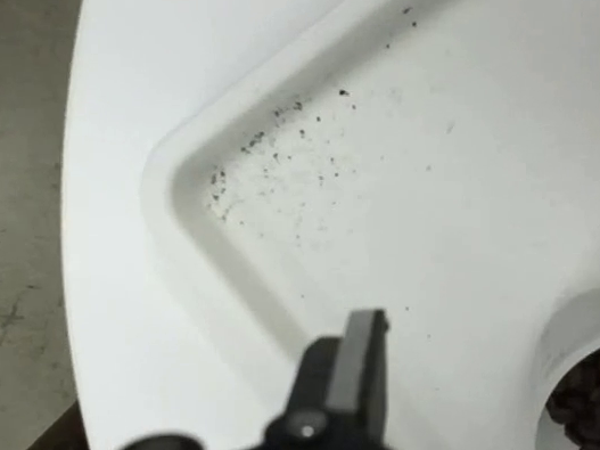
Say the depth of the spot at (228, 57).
The camera is 36.6 cm from the spot at (228, 57).
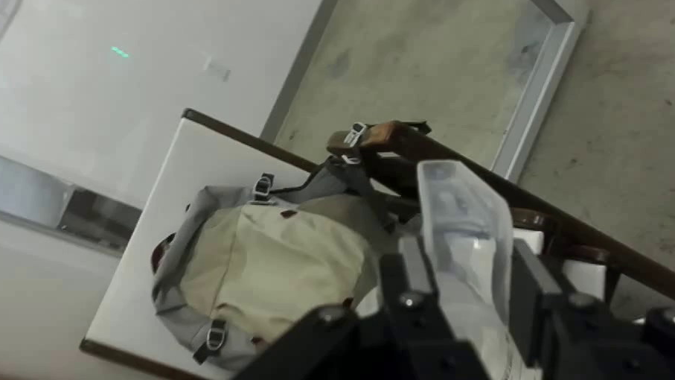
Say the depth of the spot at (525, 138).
The camera is 163.3 cm from the spot at (525, 138).
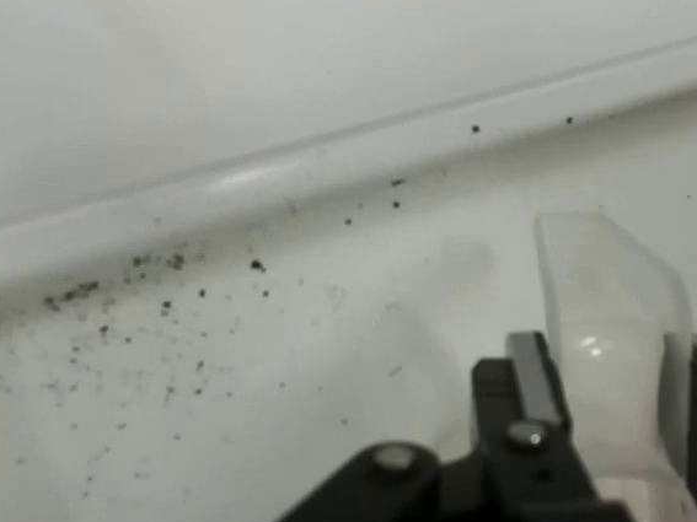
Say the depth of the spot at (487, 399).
The camera is 14.4 cm from the spot at (487, 399).
